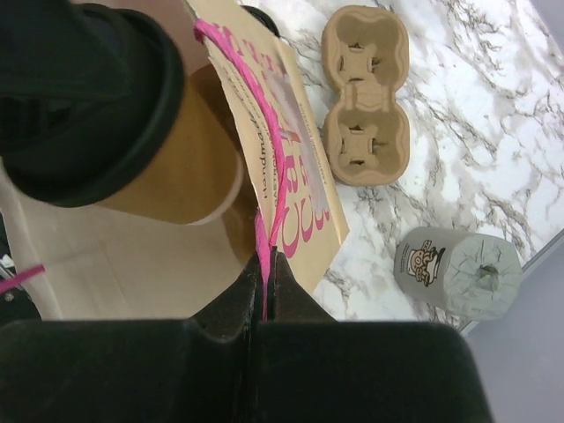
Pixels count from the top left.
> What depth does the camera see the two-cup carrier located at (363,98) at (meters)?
0.416
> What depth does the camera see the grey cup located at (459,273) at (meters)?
0.383
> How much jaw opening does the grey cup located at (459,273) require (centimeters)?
9.5
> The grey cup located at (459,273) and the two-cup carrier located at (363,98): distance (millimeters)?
231
